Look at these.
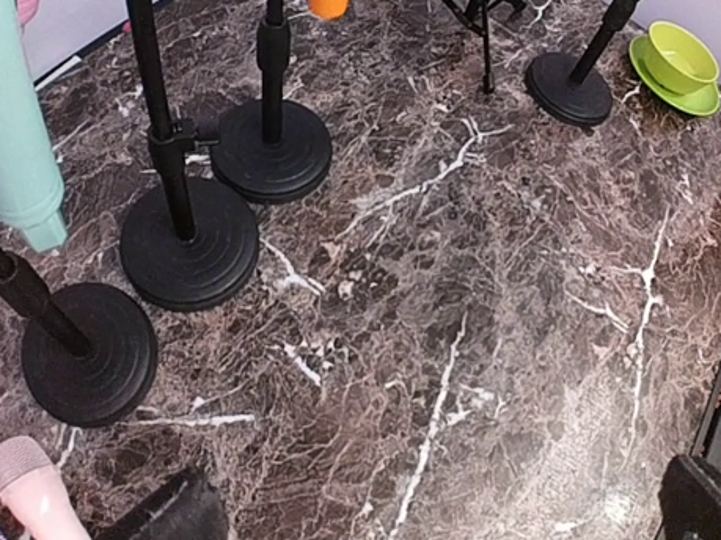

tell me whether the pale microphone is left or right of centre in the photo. Left.
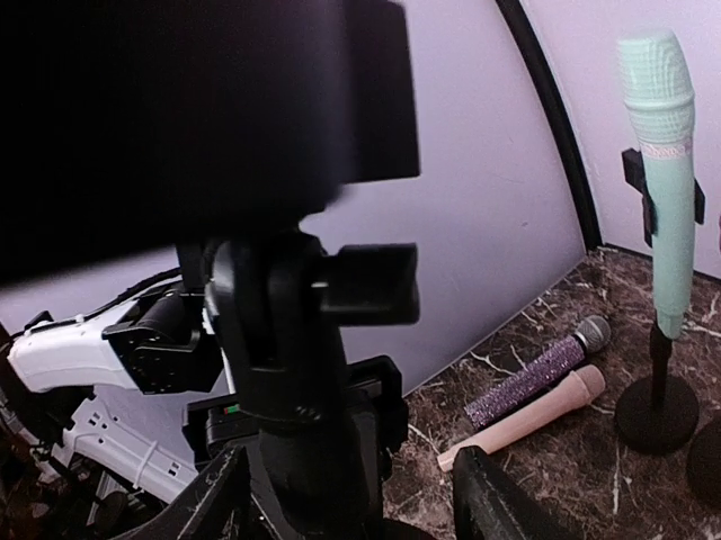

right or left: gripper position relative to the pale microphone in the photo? Left.
